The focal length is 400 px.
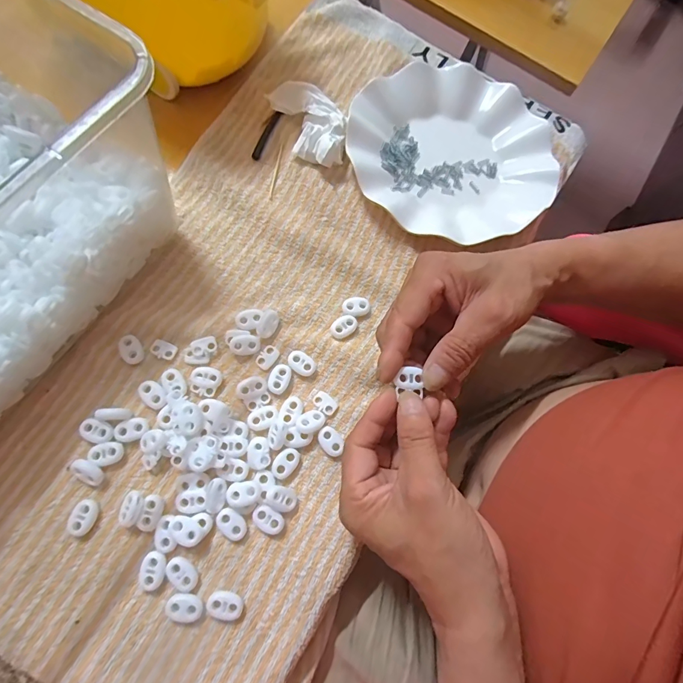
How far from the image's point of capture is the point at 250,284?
0.322 metres

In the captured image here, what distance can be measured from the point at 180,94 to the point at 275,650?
1.482 ft

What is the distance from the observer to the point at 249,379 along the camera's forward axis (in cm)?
29.3

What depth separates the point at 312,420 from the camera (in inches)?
11.26

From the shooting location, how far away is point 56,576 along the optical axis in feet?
0.838

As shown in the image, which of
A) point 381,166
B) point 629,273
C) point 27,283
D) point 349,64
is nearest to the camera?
point 27,283

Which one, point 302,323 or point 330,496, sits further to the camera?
point 302,323

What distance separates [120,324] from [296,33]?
1.083ft

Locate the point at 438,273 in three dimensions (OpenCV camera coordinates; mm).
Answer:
(61, -43, 253)

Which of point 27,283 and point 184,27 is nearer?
point 27,283

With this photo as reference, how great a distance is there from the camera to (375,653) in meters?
0.294

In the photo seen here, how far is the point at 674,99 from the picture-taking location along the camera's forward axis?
4.300ft

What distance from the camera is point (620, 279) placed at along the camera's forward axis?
29.1 cm

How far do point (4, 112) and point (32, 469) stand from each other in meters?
0.250

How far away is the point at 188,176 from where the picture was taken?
34.2 centimetres

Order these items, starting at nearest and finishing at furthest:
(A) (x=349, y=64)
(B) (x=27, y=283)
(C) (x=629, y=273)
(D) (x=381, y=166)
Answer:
(B) (x=27, y=283)
(C) (x=629, y=273)
(D) (x=381, y=166)
(A) (x=349, y=64)

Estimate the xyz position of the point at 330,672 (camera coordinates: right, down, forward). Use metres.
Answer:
(-0.008, 0.237, 0.287)

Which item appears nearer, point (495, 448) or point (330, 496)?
point (330, 496)

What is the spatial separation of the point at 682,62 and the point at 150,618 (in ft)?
6.322

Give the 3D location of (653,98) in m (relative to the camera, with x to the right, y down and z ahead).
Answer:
(1.040, -0.808, 1.333)

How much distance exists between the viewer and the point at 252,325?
305 millimetres

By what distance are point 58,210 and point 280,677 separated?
1.099 feet

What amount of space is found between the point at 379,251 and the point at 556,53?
0.354 metres
